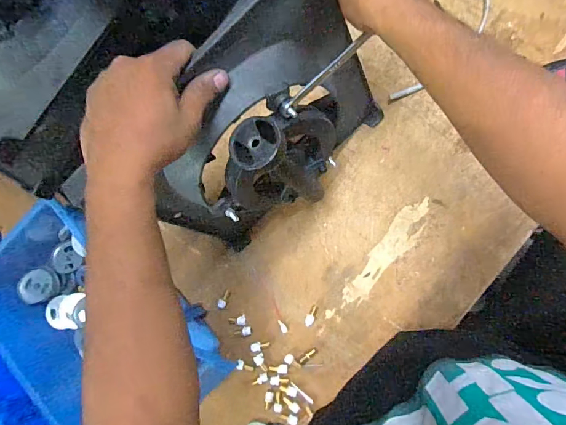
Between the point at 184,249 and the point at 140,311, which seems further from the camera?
the point at 184,249

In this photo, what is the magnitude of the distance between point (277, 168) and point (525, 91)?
0.846 ft

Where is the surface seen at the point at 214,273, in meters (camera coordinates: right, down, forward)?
(-0.103, 0.094, 0.622)

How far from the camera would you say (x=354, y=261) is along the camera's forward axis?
1.897ft

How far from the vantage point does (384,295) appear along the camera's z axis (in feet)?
1.847

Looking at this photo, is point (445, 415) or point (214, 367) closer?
point (445, 415)

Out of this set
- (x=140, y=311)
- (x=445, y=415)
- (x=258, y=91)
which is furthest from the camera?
(x=258, y=91)

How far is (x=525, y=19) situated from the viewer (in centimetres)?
53.9

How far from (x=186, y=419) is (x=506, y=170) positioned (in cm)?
31.0

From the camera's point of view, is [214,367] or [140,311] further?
[214,367]

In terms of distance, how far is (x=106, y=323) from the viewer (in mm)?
304

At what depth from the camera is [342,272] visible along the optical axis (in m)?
0.582

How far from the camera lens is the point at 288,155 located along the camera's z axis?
44.4cm

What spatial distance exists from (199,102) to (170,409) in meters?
0.244

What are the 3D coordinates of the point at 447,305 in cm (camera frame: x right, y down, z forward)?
(22.8, 12.8, 53.5)

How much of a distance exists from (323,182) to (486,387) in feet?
1.318

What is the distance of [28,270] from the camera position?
646 mm

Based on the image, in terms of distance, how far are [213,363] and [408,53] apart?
46.5 centimetres

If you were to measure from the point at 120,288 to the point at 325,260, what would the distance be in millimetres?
337

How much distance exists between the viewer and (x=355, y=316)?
1.872 ft

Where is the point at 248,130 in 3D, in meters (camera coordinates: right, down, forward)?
(-0.029, -0.070, 0.346)

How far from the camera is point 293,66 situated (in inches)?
15.03

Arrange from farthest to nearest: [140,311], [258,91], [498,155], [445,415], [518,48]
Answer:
1. [518,48]
2. [258,91]
3. [140,311]
4. [498,155]
5. [445,415]
